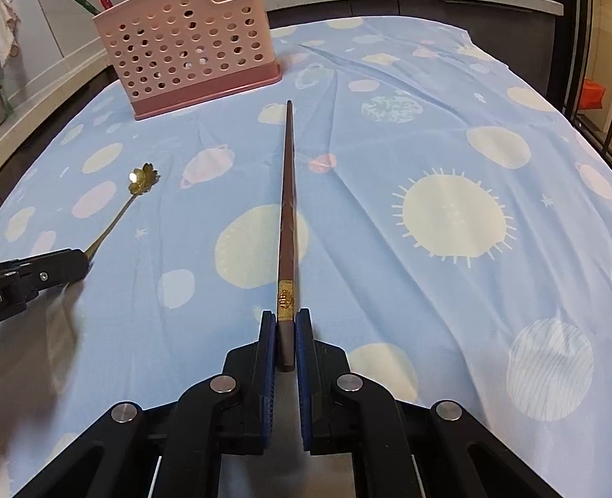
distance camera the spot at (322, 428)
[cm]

Around 6.5 cm.

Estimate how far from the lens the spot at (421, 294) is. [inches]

Around 5.3 in.

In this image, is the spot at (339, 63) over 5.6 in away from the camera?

Yes.

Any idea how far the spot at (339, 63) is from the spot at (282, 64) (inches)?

Around 2.9 in.

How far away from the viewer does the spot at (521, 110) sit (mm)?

Around 219 mm.

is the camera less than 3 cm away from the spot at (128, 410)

No.

